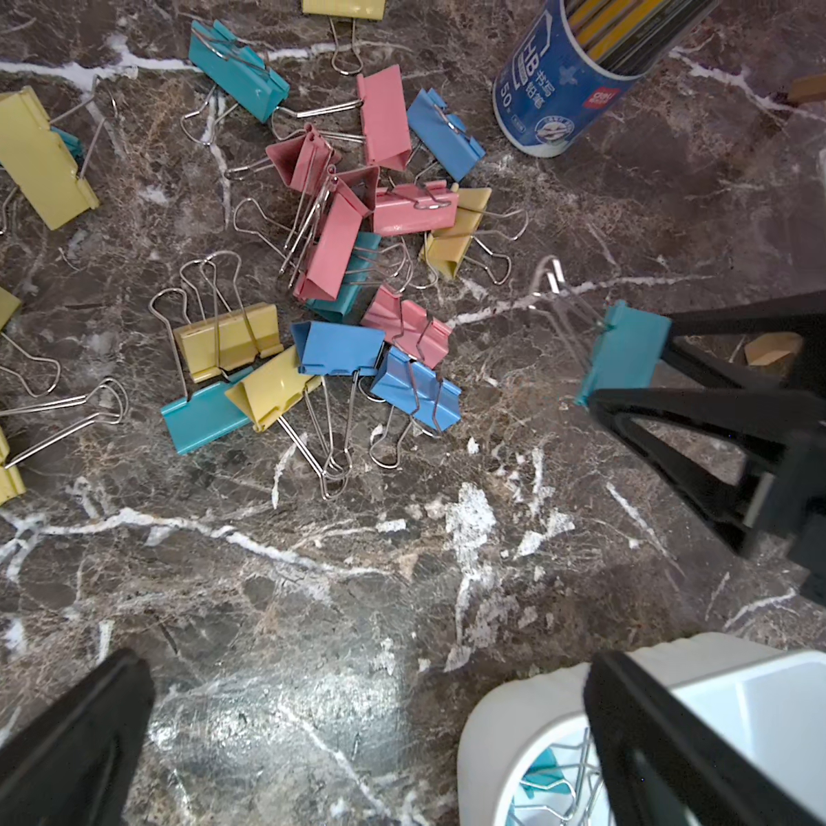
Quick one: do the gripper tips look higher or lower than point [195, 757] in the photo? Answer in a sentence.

The gripper tips are higher in the photo.

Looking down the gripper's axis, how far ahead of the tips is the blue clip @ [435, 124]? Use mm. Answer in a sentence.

The along-axis distance from the fingertips to the blue clip @ [435, 124] works out to 266 mm.

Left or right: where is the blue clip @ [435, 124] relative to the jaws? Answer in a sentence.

In the photo, the blue clip @ [435, 124] is found to the right of the gripper.

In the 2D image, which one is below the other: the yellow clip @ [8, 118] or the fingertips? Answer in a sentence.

The fingertips appear below the yellow clip @ [8, 118] in the 2D image.

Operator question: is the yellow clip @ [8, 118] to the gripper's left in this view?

Yes.

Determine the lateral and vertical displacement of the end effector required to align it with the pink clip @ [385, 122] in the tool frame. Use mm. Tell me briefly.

It's 10 mm to the right and 108 mm up.

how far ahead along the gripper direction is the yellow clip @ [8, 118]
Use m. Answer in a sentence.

Projected onto the approach axis, the distance from the fingertips to the yellow clip @ [8, 118] comes to 0.163 m.

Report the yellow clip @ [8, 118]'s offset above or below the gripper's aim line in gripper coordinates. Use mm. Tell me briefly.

Move 103 mm up.

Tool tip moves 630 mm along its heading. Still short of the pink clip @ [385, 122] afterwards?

No.

